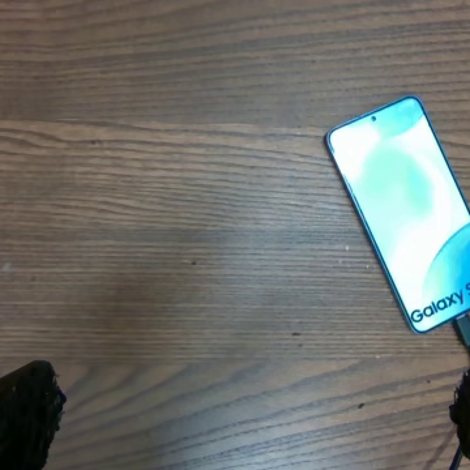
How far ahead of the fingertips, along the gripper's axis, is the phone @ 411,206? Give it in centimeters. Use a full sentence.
In the gripper's forward direction, the gap from the tips to the phone @ 411,206 measures 20.6 cm.

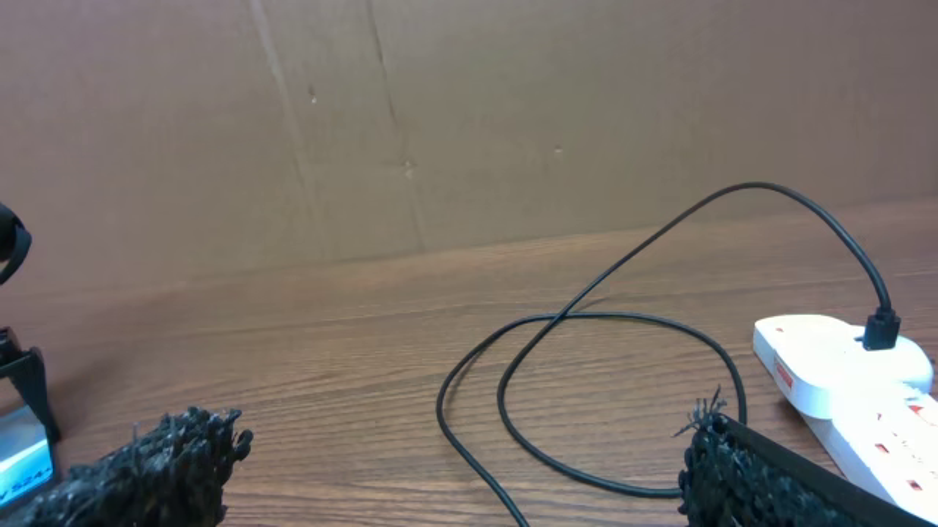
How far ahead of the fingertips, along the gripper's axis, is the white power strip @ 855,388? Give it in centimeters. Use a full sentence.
In the gripper's forward direction, the gap from the tips to the white power strip @ 855,388 measures 13.6 cm.

